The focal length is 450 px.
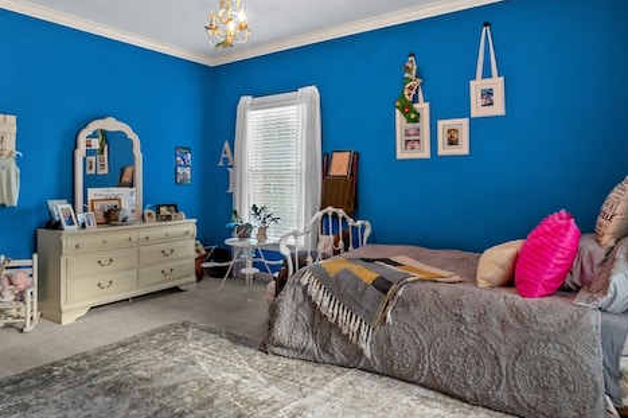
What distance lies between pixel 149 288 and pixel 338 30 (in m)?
3.19

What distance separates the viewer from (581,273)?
2538mm

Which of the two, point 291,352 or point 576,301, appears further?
point 291,352

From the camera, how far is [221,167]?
5482 millimetres

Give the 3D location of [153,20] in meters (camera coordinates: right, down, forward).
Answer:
(-1.53, -1.80, 4.10)

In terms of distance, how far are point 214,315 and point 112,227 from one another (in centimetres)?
127

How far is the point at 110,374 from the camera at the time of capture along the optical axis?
2689 millimetres

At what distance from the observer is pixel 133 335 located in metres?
3.39

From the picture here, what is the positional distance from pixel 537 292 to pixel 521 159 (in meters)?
1.49

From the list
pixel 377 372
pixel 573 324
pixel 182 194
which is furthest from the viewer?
pixel 182 194

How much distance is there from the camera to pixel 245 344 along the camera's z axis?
3.22 metres

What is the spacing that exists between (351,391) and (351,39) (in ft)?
10.7

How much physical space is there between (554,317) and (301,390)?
4.51 ft

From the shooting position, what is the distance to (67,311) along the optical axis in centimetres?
368

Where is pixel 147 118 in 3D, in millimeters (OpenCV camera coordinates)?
(-1853, -1000, 4810)

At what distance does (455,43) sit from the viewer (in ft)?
12.6

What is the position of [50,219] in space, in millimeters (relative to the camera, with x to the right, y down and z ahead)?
(-2420, 99, 3968)

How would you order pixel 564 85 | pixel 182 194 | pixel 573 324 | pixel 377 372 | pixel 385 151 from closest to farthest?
pixel 573 324 < pixel 377 372 < pixel 564 85 < pixel 385 151 < pixel 182 194

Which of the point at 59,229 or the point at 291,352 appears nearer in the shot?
the point at 291,352

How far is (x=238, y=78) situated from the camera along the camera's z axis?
17.3 ft

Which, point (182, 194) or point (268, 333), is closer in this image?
point (268, 333)

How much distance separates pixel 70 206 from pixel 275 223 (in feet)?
6.84

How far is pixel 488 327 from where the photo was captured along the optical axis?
2440 mm
